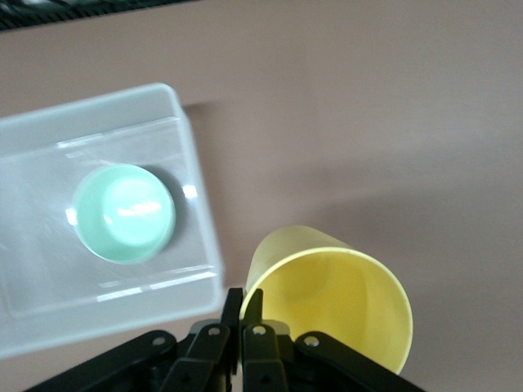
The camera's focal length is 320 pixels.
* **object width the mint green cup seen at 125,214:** 121 millimeters
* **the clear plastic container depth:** 431 millimeters
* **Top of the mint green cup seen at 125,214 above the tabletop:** 34 millimeters
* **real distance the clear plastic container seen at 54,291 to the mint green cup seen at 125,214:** 147 millimeters
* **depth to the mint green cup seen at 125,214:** 427 millimeters
